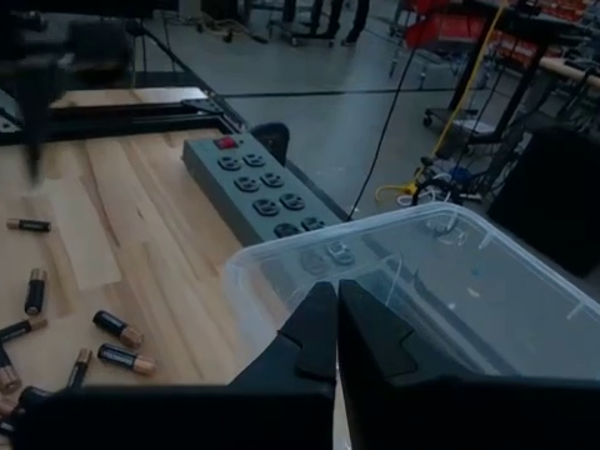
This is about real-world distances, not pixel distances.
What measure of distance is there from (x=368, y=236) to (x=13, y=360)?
30.9 cm

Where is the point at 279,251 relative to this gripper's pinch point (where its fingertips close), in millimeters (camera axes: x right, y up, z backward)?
(-22, 1, -170)

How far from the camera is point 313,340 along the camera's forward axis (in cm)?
7.0

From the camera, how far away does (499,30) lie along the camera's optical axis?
8.051 ft

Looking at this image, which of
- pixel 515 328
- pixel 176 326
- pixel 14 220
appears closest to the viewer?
pixel 515 328

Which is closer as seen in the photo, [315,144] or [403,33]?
[315,144]

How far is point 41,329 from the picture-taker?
35.2 cm

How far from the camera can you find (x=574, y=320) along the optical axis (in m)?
0.316

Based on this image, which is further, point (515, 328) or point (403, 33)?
point (403, 33)

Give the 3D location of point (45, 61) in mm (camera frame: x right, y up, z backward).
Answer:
(-166, 106, -257)

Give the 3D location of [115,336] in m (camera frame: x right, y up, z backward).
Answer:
(-0.168, -0.102, -0.362)

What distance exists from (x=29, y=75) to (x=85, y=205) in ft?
0.876

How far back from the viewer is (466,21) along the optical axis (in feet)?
11.735

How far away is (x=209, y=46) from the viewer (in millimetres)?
3885

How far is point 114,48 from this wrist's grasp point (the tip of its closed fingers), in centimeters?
25.2

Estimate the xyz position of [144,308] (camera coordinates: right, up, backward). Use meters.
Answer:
(-0.154, -0.082, -0.395)

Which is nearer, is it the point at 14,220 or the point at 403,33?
the point at 14,220

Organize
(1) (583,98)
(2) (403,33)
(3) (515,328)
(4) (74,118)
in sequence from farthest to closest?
(2) (403,33), (1) (583,98), (4) (74,118), (3) (515,328)

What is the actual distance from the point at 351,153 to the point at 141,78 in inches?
65.78

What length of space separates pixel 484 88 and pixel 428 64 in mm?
1009

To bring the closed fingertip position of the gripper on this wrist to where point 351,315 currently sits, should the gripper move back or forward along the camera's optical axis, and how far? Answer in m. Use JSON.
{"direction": "back", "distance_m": 0.028}

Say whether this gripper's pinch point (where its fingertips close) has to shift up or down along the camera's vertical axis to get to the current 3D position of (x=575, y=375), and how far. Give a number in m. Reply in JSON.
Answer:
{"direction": "down", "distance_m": 0.098}

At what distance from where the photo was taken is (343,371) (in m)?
0.089

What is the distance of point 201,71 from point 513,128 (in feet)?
7.686

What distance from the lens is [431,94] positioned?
4.003m

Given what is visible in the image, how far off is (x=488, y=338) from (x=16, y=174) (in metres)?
0.581

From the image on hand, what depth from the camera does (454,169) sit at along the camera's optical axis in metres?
2.425
